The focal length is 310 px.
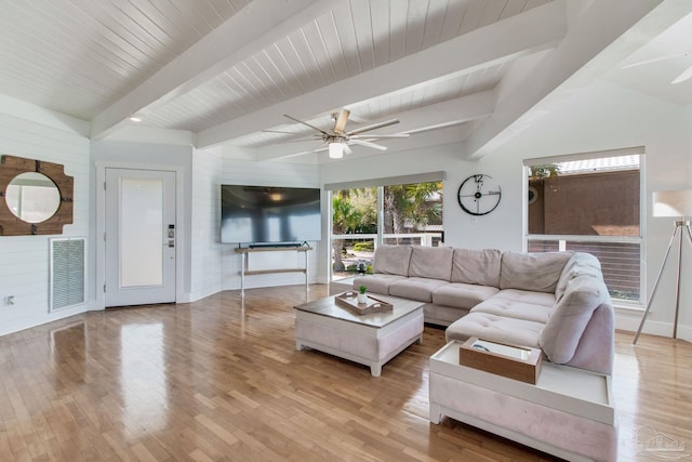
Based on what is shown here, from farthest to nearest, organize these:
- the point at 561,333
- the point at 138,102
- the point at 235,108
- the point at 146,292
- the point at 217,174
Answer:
the point at 217,174 > the point at 146,292 > the point at 235,108 > the point at 138,102 > the point at 561,333

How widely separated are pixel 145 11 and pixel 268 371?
2890 mm

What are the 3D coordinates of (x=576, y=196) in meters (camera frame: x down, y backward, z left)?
(-0.46, -4.10, -3.06)

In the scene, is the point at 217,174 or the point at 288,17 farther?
the point at 217,174

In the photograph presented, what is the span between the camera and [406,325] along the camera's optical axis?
2.97 metres

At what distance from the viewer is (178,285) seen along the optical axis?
5.00 m

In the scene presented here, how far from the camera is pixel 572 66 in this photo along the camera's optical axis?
203 cm

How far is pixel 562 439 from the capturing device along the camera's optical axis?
1.59m

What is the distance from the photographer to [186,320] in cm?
409

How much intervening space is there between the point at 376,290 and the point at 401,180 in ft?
7.09

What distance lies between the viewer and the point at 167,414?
80.8 inches

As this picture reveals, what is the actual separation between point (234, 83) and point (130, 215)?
9.44ft

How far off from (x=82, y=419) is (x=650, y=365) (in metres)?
4.51

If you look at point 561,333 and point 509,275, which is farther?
point 509,275

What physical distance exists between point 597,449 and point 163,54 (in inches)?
159

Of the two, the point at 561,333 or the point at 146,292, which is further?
the point at 146,292

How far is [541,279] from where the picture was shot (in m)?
3.64

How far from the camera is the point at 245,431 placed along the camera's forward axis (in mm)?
1892

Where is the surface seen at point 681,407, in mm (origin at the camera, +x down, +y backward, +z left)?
(1227, -2152, -2338)

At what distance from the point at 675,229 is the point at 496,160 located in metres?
2.09

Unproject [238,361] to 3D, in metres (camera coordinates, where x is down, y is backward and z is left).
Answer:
(1.20, -2.85, 0.99)

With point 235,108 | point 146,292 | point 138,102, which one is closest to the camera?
point 138,102

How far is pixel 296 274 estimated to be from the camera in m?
6.52
